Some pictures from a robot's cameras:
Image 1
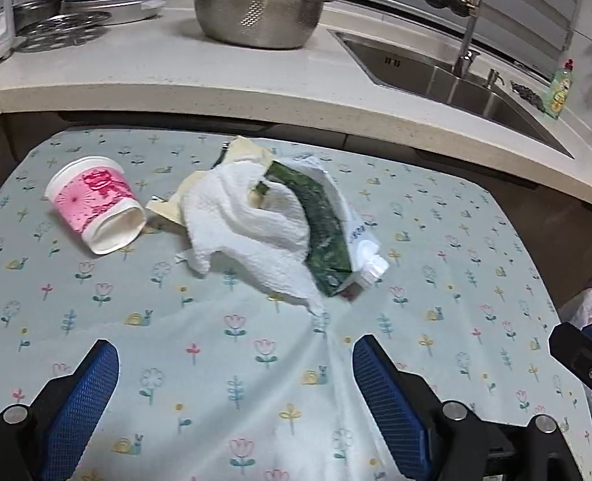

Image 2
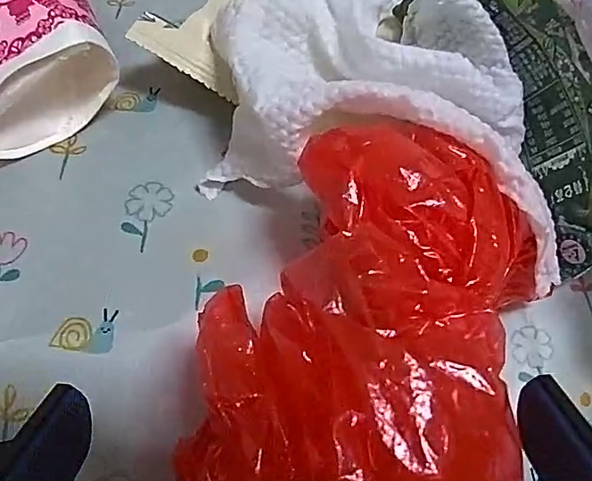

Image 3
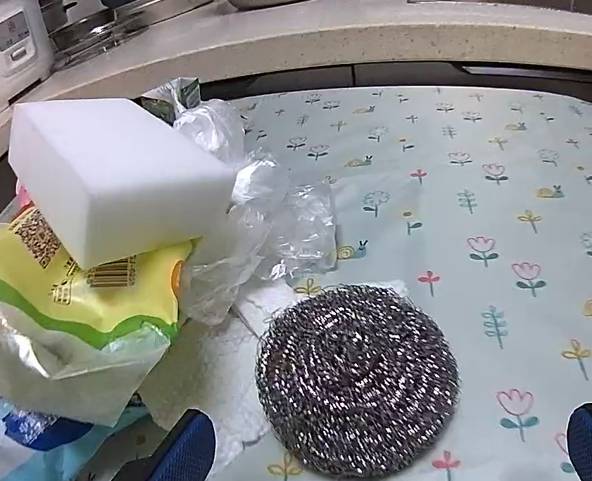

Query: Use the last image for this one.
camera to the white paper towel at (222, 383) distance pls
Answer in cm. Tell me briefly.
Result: I'd estimate 19.3 cm.
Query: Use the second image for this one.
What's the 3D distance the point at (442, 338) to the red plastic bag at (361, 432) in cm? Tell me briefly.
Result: Roughly 2.6 cm.
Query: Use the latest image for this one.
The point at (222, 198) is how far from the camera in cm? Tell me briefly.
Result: It's roughly 18.1 cm from the lens.
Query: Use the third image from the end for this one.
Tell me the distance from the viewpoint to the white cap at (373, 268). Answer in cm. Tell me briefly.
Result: It's about 26.7 cm away.
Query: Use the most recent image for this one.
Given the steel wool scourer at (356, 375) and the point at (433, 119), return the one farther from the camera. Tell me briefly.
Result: The point at (433, 119), it's more distant.
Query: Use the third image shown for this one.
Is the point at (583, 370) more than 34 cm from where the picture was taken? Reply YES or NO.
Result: NO
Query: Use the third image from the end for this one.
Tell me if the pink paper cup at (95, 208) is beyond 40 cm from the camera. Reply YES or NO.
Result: NO
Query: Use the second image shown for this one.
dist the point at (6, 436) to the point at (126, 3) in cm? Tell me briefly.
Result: About 20.1 cm, straight-line.
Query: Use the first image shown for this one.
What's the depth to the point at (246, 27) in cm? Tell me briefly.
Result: It's 50.8 cm away.
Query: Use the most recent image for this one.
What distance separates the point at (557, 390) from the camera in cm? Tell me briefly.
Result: Looks like 14.9 cm.
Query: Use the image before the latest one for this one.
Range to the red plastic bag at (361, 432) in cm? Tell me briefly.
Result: Approximately 8.5 cm.
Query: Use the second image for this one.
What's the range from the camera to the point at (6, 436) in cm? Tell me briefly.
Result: The camera is 13.2 cm from the point at (6, 436).
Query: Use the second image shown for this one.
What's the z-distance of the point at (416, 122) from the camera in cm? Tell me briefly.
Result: The point at (416, 122) sits about 14.5 cm away.
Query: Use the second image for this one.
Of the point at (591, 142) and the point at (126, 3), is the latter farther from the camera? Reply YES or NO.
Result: YES
